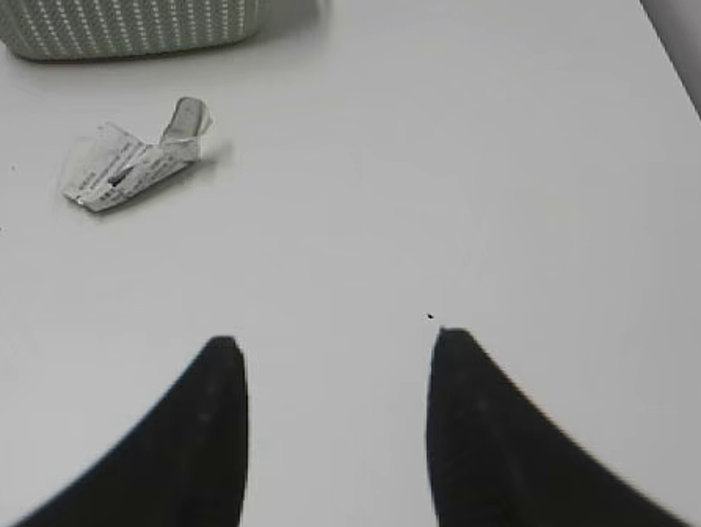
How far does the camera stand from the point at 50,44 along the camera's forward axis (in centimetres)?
48.3

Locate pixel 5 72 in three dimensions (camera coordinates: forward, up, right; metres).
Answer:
(0.495, 0.123, -0.222)

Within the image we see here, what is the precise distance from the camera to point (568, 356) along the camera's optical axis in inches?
14.97

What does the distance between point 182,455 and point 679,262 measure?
383mm

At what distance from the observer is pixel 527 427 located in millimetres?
91

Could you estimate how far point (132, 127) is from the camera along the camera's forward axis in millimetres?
469

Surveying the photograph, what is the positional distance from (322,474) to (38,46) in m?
0.327

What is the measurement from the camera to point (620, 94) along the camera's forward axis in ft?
1.613

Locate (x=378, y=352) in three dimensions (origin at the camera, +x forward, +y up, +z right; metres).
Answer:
(0.379, -0.043, 0.014)

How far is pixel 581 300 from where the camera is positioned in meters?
0.399

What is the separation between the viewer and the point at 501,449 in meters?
0.086

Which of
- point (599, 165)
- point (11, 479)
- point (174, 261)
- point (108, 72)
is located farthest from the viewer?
point (108, 72)

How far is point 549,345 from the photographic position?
38.3 centimetres

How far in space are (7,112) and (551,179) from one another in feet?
1.091

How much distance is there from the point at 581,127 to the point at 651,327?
5.62 inches

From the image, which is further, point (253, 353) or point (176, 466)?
point (253, 353)

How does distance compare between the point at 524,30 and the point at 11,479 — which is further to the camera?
the point at 524,30

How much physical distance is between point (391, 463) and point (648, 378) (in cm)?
13.2

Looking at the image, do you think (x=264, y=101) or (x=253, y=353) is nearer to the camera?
(x=253, y=353)

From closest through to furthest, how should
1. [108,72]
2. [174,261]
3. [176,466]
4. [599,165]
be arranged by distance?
[176,466] → [174,261] → [599,165] → [108,72]

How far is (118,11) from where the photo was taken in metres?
0.467

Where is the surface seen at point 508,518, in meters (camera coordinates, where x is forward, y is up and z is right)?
(0.079, -0.026, 0.016)

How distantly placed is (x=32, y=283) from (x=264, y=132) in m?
0.159
